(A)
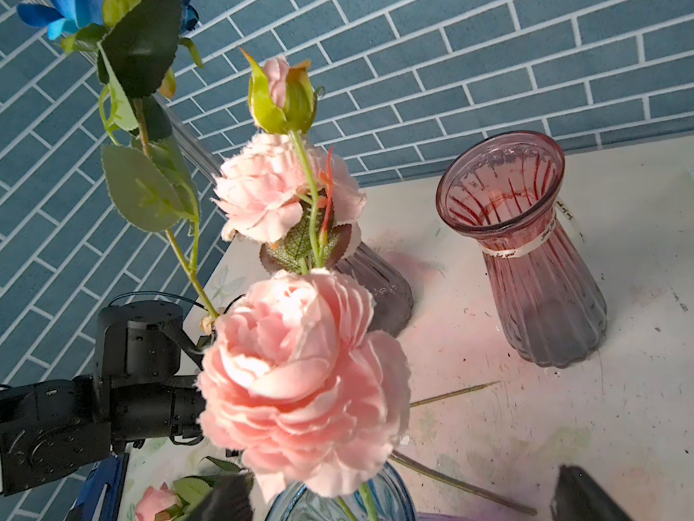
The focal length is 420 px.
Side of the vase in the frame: right.
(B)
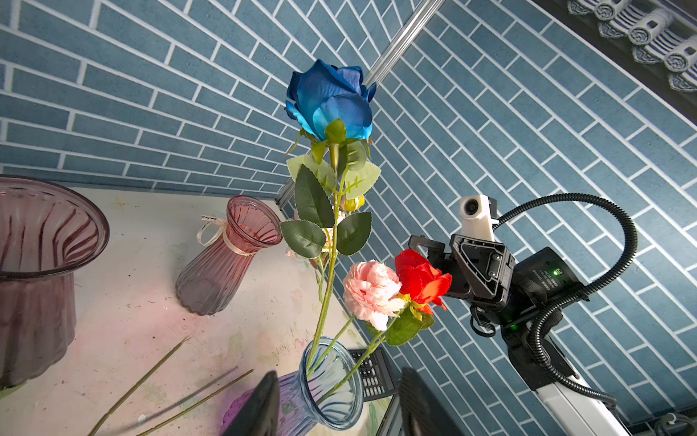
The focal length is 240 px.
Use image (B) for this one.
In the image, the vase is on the left.
